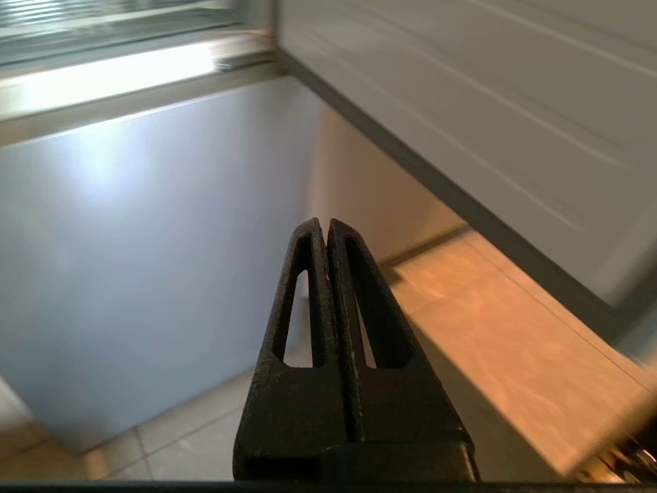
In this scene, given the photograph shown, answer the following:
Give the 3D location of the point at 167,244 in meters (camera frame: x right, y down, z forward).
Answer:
(-0.270, -0.005, 0.720)

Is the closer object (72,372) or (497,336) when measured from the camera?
(72,372)

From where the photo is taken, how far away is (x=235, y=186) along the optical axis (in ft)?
2.396

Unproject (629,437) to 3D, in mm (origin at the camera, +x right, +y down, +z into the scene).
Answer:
(672, 429, 1049)

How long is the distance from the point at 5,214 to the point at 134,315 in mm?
302

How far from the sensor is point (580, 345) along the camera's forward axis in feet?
4.169

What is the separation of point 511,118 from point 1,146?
0.557 metres

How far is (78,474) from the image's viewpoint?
0.935 meters

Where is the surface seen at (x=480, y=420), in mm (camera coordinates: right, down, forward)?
(367, 423, 1111)

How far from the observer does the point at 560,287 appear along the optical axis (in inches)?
17.13

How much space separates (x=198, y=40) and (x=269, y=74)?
111mm

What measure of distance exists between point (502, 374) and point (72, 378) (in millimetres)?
1025

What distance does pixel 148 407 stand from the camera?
0.985 meters

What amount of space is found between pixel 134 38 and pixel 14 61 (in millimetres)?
153

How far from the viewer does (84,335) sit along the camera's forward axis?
0.740 meters

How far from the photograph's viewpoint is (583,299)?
421 mm

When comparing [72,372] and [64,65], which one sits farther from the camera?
[72,372]

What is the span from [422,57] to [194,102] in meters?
0.314

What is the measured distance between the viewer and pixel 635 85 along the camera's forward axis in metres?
0.325

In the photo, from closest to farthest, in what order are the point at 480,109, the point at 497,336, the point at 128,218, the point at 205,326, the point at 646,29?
the point at 646,29
the point at 480,109
the point at 128,218
the point at 205,326
the point at 497,336

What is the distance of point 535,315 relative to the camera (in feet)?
4.373

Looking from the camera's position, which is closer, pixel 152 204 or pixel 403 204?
pixel 152 204

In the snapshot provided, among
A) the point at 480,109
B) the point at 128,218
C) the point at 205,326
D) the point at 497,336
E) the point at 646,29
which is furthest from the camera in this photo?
the point at 497,336
